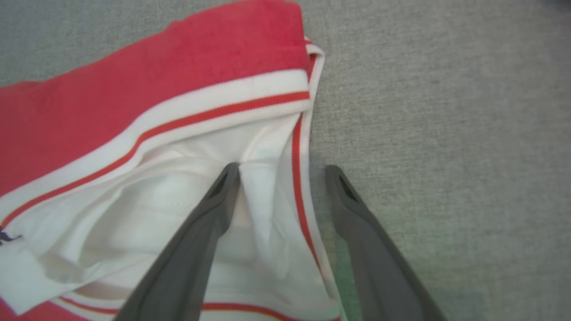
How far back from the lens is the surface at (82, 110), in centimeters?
10.9 centimeters

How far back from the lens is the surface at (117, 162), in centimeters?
10.3 centimeters

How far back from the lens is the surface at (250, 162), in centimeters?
9.7 centimeters

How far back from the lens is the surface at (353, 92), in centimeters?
9.9 centimeters

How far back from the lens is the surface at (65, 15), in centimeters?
13.1 centimeters

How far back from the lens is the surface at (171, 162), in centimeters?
10.2 centimeters

